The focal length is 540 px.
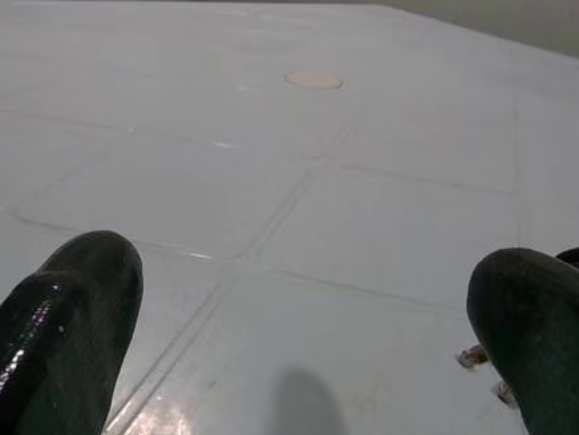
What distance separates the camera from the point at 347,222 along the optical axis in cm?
25.0

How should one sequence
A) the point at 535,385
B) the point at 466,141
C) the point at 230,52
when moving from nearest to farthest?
the point at 535,385
the point at 466,141
the point at 230,52

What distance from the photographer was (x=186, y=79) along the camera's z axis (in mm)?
424

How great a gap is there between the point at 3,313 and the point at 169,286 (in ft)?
0.427

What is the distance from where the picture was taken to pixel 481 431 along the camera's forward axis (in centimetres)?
15.4

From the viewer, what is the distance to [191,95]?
0.391 meters

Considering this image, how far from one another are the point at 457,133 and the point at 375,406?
25.6 centimetres

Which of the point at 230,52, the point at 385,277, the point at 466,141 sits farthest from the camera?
the point at 230,52

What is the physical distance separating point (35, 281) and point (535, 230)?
0.786ft

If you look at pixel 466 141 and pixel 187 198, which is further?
pixel 466 141

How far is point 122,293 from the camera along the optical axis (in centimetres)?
9.0

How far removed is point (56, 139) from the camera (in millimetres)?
303

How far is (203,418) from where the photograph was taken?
148mm

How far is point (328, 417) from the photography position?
15.3cm

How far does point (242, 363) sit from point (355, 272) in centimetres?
6.7

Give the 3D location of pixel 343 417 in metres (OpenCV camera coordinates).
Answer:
(0.015, 0.056, 0.154)

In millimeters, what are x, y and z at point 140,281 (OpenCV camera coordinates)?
(-28, 12, 100)

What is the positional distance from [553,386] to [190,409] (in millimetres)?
101

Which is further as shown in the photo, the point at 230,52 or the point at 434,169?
the point at 230,52

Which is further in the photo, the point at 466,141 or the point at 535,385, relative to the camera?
the point at 466,141

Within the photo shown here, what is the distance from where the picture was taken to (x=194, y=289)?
19.7 cm

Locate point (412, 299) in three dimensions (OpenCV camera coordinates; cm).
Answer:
(4.6, 3.1, 20.4)

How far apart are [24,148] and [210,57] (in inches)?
9.37
